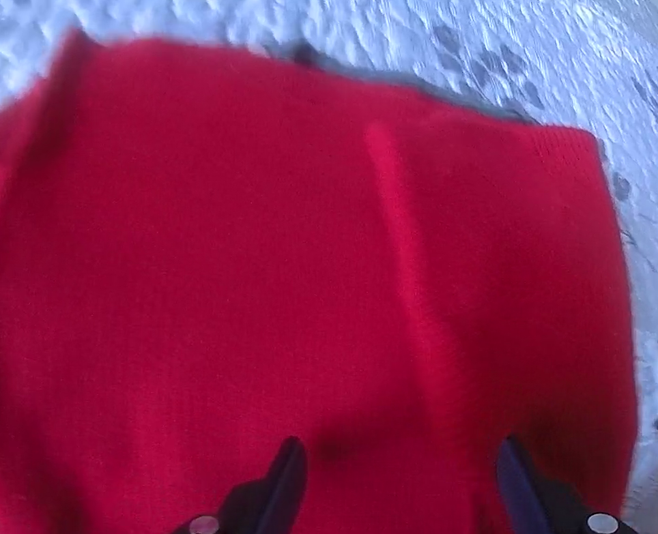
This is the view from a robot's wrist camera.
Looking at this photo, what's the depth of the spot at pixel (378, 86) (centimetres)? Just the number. 20.2
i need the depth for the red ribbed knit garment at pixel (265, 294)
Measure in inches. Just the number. 5.9
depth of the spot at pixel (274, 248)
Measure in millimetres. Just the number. 157
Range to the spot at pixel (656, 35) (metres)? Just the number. 0.395
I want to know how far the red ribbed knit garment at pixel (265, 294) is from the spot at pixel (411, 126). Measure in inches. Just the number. 4.0
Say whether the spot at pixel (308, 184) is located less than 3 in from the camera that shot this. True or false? false
